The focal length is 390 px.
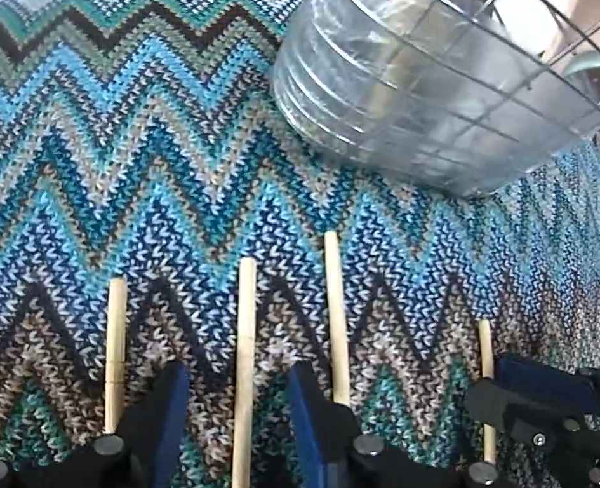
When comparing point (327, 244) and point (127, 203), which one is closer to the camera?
point (127, 203)

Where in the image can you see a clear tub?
[428, 94]

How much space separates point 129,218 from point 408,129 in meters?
0.110

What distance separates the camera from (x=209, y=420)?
0.378 feet

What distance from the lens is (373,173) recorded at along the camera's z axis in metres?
0.175

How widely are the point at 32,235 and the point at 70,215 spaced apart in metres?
0.016

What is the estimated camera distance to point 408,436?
5.41 inches

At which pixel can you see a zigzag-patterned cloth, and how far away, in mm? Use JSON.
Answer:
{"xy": [42, 196], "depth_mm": 118}

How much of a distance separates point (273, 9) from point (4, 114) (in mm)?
155

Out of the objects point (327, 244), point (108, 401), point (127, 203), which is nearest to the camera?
point (108, 401)

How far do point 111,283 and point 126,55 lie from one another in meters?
0.109

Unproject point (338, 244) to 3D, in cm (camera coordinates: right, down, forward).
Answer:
(1.5, 0.0, 15.5)

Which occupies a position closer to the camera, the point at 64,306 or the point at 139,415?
the point at 139,415

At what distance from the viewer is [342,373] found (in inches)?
5.23

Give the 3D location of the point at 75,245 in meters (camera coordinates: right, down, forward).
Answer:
(-0.076, 0.000, 0.117)

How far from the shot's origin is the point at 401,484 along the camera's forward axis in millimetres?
67

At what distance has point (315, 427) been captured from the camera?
0.285 feet

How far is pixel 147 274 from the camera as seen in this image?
0.124m

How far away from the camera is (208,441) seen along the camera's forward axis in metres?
0.112
